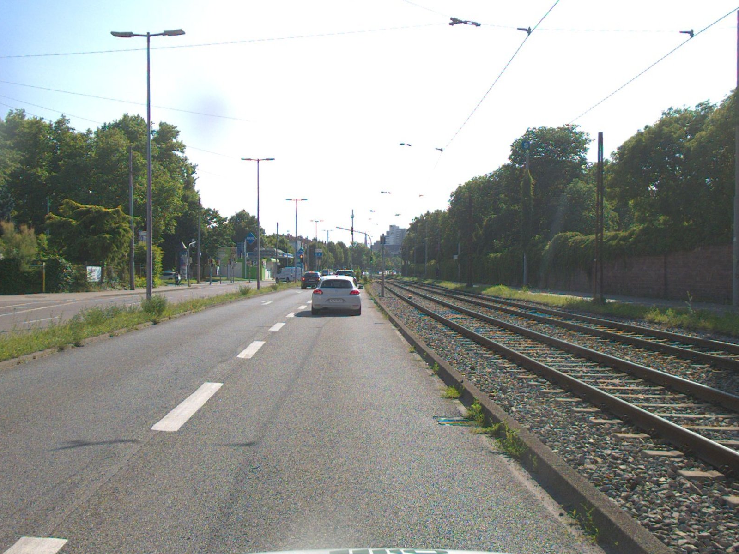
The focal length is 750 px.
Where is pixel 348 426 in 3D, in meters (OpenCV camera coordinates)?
(-0.22, 1.43, 7.48)

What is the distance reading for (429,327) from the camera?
20.5 m

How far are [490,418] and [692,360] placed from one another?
241 inches

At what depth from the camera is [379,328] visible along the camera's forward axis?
20.1m

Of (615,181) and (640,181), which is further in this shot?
(615,181)

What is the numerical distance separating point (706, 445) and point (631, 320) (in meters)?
17.7

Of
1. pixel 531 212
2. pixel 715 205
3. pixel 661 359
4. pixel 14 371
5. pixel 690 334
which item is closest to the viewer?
pixel 14 371

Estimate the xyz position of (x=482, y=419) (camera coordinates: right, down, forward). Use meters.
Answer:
(1.20, 1.45, 7.95)

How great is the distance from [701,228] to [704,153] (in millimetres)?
3523

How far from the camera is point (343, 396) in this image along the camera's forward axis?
9307 mm

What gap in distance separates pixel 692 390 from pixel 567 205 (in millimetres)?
54490

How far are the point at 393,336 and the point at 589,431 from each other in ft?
35.4

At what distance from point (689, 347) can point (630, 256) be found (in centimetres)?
2546

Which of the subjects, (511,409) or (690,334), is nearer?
(511,409)

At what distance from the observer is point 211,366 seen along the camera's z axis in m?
11.7

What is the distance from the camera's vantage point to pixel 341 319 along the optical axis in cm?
2392

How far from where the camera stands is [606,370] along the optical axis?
1167 centimetres

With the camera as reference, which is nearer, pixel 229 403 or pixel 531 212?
pixel 229 403

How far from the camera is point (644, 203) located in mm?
36305

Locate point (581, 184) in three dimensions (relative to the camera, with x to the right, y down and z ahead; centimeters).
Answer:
(1736, -722, 6162)

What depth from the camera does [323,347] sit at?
592 inches

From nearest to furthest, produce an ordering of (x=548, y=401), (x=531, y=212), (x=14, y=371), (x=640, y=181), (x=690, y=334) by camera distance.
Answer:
1. (x=548, y=401)
2. (x=14, y=371)
3. (x=690, y=334)
4. (x=640, y=181)
5. (x=531, y=212)

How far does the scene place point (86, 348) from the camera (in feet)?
46.8
